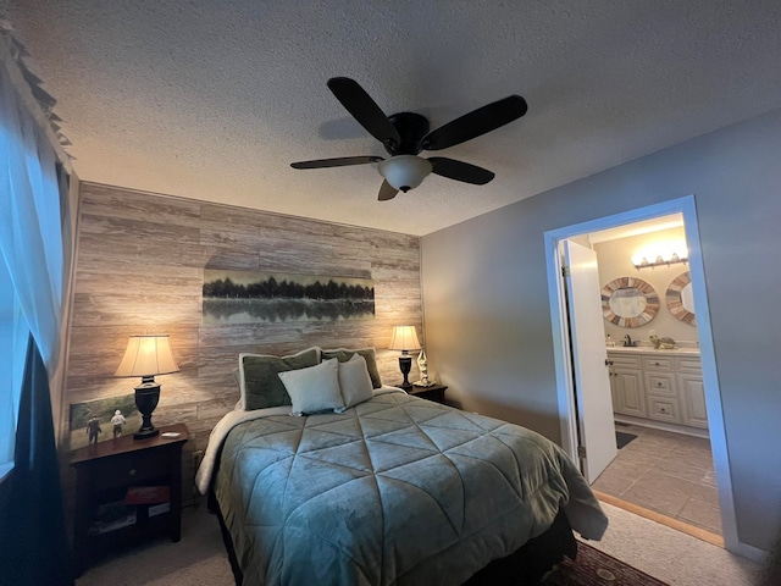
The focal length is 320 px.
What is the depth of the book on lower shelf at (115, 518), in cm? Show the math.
Endpoints: (89, 527), (136, 514)
Actual span ≈ 30.1 cm
Apparent span = √((136 − 89)² + (527 − 514)²) = 49 px
Depth = focal length × actual span ÷ apparent span = 320 × 30.1 ÷ 49 = 196.6 cm
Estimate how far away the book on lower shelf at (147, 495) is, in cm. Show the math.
Endpoints: (125, 496), (170, 494)
Actual span ≈ 29.1 cm
Apparent span = √((170 − 125)² + (496 − 494)²) = 45 px
Depth = focal length × actual span ÷ apparent span = 320 × 29.1 ÷ 45 = 206.9 cm
